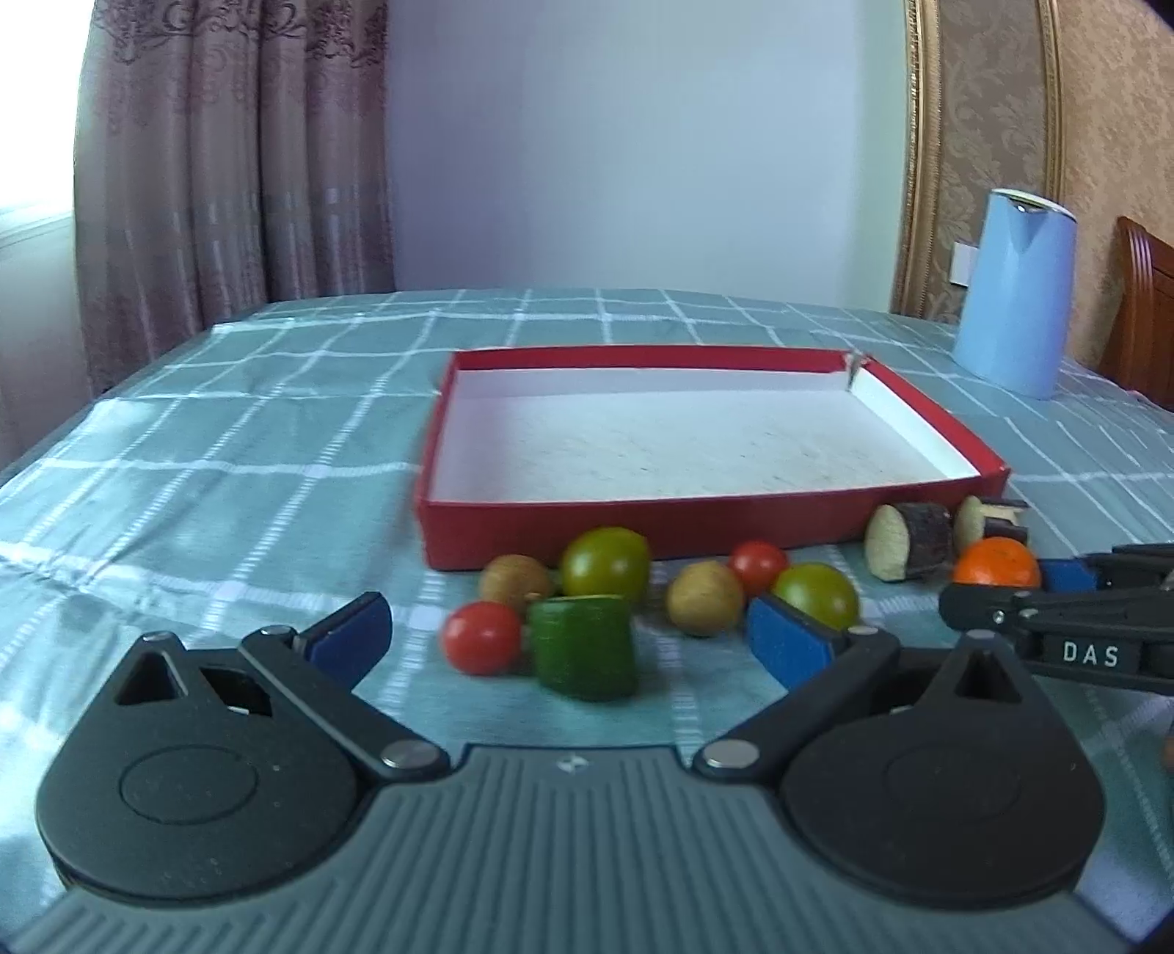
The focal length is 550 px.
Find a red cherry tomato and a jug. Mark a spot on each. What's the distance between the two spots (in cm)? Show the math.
Red cherry tomato: at (483, 634), depth: about 17.5 cm
Jug: at (1012, 332), depth: about 47.2 cm
Gap across the image: about 58.4 cm
Depth gap = 47.2 - 17.5 = 29.7 cm
Total distance = sqrt(gap across the image^2 + depth gap^2) = sqrt(58.4^2 + 29.7^2) = 65.5 cm
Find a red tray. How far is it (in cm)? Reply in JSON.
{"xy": [706, 448], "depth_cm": 33.0}
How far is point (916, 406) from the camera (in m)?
0.34
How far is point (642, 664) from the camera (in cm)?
18.7
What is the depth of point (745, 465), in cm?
31.3
